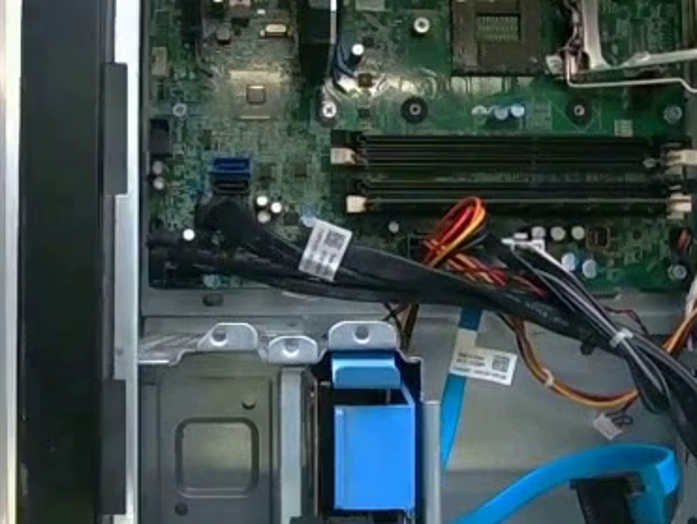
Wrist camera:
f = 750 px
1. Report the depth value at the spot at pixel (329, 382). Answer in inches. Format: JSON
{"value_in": 7.6}
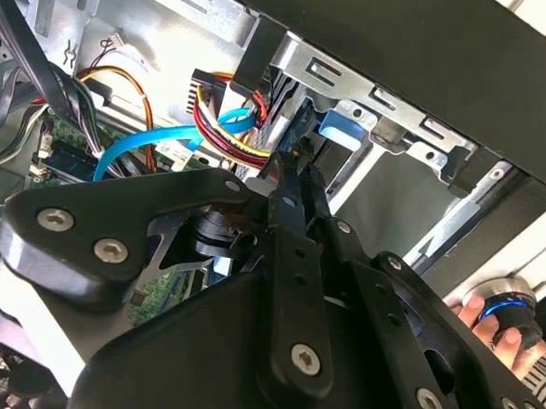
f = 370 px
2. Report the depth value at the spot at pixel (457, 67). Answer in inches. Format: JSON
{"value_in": 4.5}
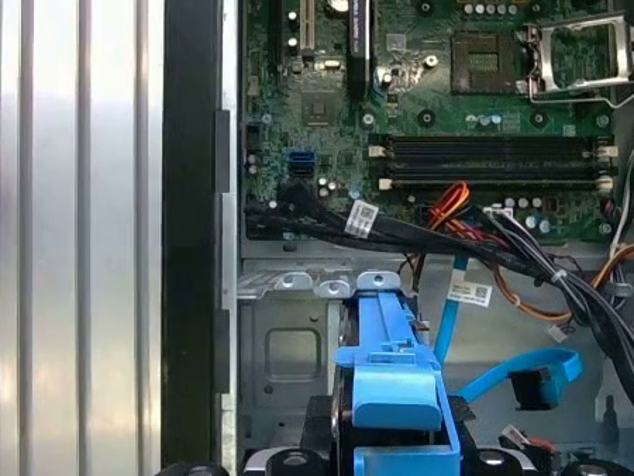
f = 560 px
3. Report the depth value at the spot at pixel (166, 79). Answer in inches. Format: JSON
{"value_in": 8.2}
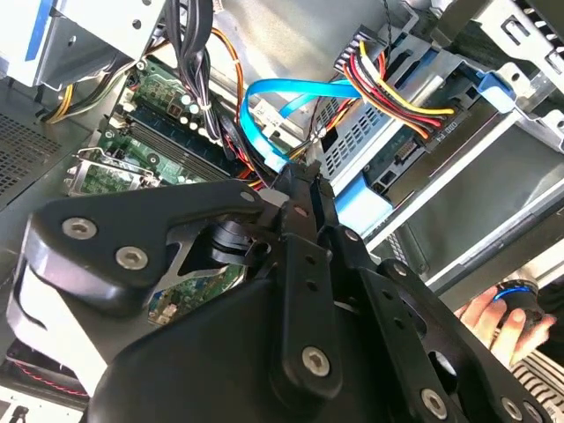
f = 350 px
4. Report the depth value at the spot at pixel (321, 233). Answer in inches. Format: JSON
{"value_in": 5.2}
